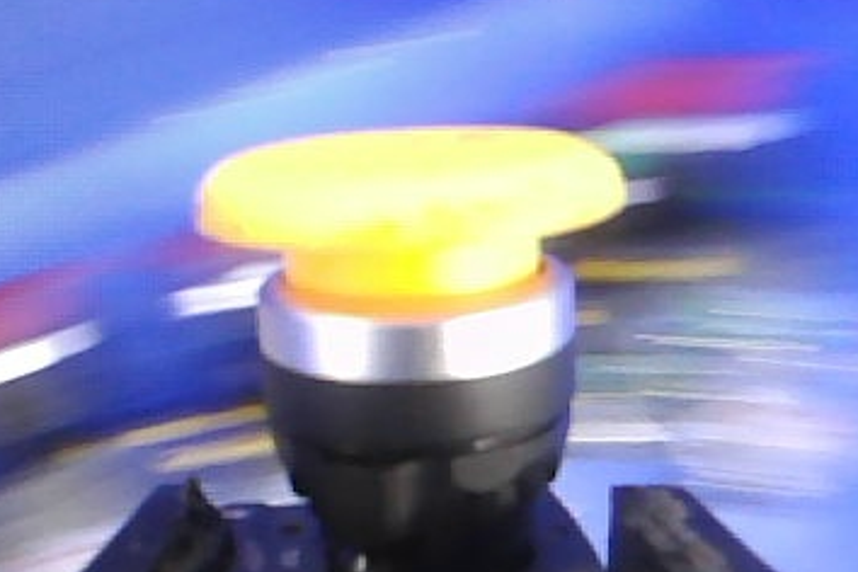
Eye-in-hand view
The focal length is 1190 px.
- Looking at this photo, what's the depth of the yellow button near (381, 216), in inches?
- 3.5 inches
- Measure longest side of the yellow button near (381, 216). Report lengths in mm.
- 34 millimetres
